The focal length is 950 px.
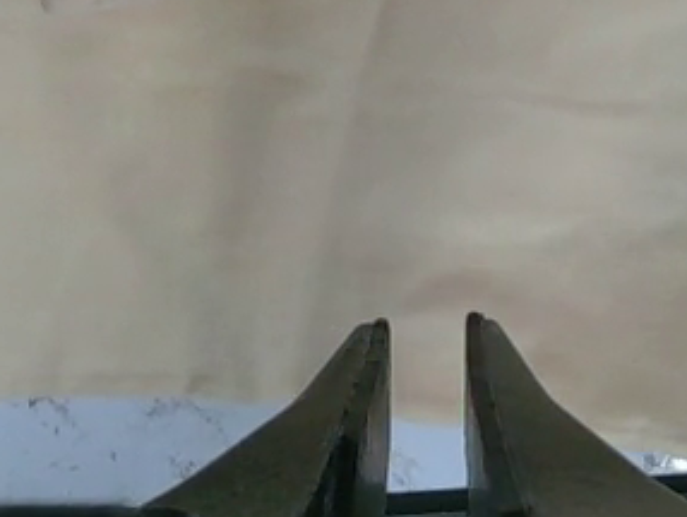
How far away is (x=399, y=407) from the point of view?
0.323 meters

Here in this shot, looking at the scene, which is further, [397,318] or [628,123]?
[397,318]

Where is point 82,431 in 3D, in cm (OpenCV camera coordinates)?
(-8.0, 5.3, 30.3)

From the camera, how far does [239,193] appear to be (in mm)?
254

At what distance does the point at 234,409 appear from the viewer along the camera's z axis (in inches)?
12.15

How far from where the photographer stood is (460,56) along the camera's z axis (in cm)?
24.0

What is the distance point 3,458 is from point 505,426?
242 millimetres

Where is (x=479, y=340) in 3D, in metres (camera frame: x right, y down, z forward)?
(0.019, 0.012, 0.134)

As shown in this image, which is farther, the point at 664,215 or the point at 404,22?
the point at 664,215

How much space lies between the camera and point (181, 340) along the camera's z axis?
0.929ft

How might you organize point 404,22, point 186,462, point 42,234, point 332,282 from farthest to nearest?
point 186,462 > point 332,282 > point 42,234 > point 404,22

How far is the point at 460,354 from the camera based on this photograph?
1.022 feet

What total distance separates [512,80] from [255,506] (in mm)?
188

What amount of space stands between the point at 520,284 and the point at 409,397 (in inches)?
2.22

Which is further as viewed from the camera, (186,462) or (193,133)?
(186,462)

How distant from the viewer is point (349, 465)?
9.3 cm

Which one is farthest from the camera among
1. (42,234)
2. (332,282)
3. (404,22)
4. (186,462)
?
(186,462)

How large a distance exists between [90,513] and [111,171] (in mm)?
217

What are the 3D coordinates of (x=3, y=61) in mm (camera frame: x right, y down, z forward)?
(-78, -45, 222)

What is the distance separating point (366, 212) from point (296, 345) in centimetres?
5.3

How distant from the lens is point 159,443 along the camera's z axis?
313mm

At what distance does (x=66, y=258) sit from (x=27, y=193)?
0.023 meters

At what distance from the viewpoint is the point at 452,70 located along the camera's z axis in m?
0.242
